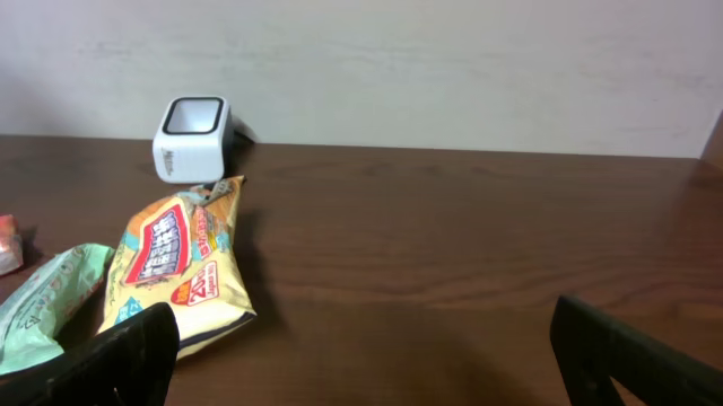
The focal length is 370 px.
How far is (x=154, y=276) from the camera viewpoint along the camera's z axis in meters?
0.267

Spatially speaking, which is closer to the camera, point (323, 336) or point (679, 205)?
point (323, 336)

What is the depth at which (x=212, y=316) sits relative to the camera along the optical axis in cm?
22.9

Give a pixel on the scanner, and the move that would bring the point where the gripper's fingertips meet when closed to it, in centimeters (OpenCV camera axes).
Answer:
[193,124], offset (-22.2, -13.9, 39.8)

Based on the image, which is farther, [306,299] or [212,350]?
[306,299]

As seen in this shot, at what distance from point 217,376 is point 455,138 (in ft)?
1.591

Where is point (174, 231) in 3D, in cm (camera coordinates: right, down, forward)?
(-15.5, 2.6, 30.9)

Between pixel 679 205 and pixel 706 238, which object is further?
pixel 679 205

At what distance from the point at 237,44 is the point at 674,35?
623mm

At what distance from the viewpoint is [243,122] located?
595 mm

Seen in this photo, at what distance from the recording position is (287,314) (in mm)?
304

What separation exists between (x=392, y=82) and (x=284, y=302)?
37.8cm

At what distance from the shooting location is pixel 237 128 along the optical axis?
0.600 meters

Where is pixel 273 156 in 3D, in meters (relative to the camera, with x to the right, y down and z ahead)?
(-0.131, -0.071, 0.571)

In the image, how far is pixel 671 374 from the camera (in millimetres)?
61

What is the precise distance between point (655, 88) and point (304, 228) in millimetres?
565

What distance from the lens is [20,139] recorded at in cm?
60.9

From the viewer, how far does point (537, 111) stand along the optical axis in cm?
57.1
